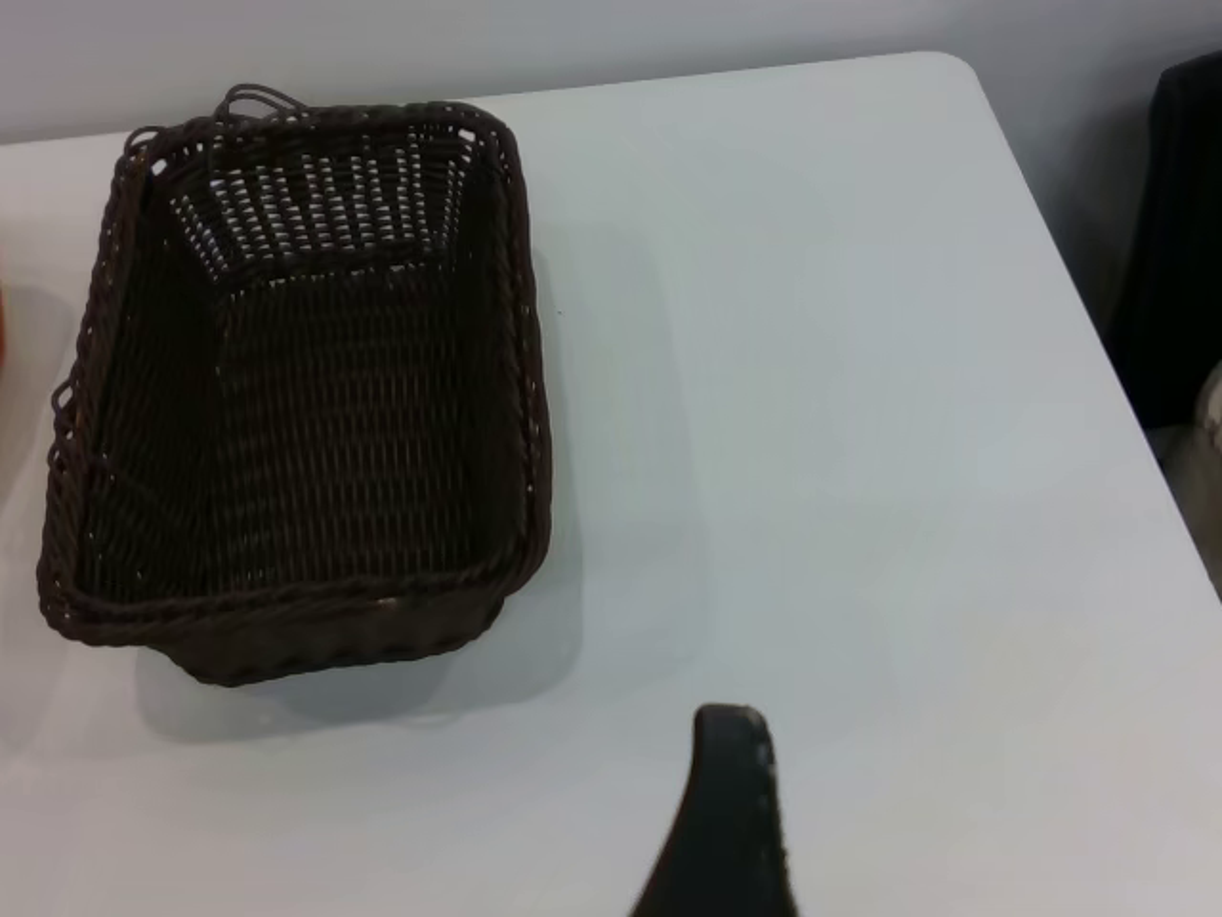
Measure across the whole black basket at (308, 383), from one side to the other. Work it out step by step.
Real span ≈ 20.1 cm
Edges: (71, 371), (547, 413)
Apparent span = sqrt((547 - 71)^2 + (413 - 371)^2) = 478 px
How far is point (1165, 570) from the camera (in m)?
0.525
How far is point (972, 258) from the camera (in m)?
0.632
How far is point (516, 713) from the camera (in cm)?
49.5
